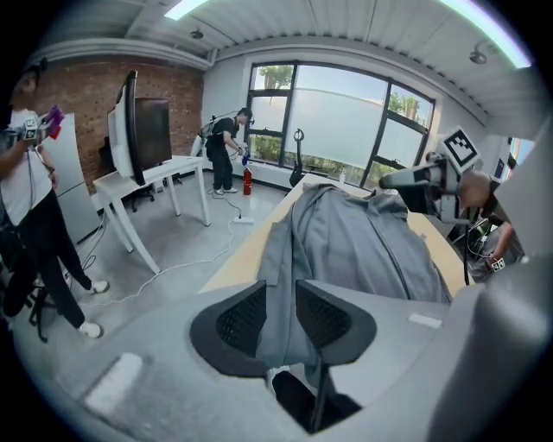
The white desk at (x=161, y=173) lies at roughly 0.6 m from the camera.
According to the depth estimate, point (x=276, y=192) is 2.5 m from the camera.
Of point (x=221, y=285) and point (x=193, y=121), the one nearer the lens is point (x=221, y=285).
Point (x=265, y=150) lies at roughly 2.6 m from the camera.
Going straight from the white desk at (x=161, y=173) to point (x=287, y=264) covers 1.0 m.
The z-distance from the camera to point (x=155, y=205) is 1.5 m.
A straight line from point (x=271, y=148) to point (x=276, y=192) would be 0.9 m long.
